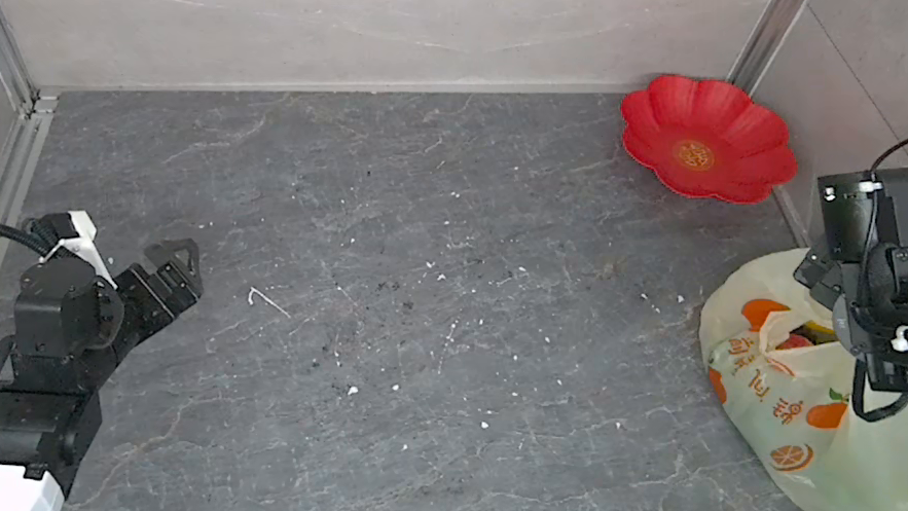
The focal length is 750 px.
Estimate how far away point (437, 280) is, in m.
1.01
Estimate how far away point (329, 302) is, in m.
0.99
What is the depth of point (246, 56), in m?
1.22
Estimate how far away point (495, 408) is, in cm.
89.6
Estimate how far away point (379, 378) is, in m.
0.92
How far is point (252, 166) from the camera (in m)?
1.14
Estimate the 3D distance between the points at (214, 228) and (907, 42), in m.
0.92
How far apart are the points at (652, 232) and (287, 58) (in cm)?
60.8
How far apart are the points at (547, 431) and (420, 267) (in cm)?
26.2
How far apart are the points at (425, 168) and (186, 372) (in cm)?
45.2
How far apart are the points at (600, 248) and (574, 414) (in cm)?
25.0
